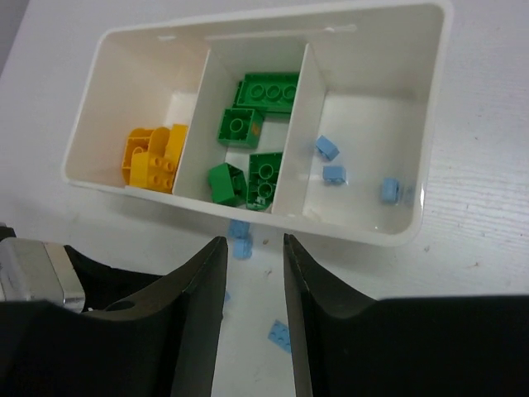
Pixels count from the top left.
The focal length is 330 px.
Q1. Turning the photo 90 degrees so its left edge becomes the bottom, would the tiny blue brick at (327, 149) be above or below the gripper?
A. above B. below
A1. A.

Q2. Nudging the tiny light blue lego at (335, 174) sideways with fingers on its right side in the camera's view: toward the gripper or away from the gripper?
A. away from the gripper B. toward the gripper
A2. B.

